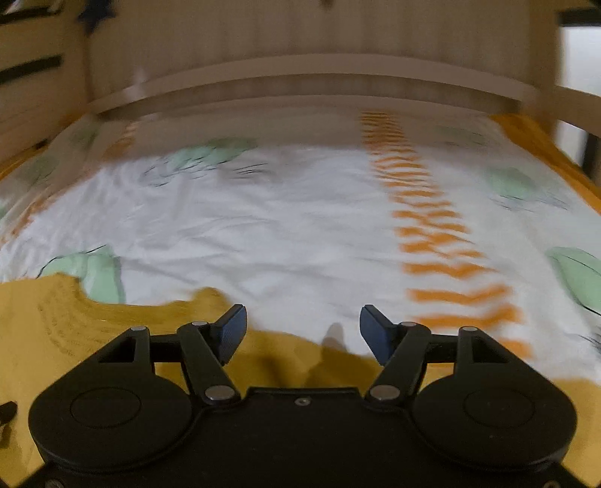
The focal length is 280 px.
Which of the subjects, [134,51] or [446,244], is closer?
[446,244]

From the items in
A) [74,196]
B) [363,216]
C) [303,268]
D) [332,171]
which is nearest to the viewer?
[303,268]

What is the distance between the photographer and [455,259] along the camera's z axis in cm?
23.8

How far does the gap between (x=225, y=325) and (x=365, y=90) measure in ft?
2.781

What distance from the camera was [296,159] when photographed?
0.494m

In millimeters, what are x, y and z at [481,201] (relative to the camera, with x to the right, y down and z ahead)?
(242, -61, 325)

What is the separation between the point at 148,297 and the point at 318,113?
648mm

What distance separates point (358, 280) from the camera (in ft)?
0.734

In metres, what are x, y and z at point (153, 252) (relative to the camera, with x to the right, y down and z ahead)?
(-0.166, 0.007, 0.278)

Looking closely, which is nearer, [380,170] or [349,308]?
[349,308]

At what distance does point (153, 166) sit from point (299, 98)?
1.530 ft

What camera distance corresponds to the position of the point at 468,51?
0.594 meters

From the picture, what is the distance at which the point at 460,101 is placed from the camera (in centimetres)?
69.0

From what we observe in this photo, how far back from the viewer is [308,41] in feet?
2.280

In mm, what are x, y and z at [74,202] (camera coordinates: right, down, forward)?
(-495, -95, 449)

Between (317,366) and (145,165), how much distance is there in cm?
65.6

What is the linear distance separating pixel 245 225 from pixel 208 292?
110 millimetres

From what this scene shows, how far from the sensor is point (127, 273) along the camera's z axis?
0.773ft

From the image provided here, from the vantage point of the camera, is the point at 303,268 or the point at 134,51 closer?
the point at 303,268

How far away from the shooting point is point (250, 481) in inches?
1.30

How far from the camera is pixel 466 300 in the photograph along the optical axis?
0.643ft

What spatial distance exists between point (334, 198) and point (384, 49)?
655 mm

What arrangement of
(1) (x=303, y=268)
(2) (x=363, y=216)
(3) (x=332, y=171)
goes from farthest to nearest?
(3) (x=332, y=171) > (2) (x=363, y=216) > (1) (x=303, y=268)
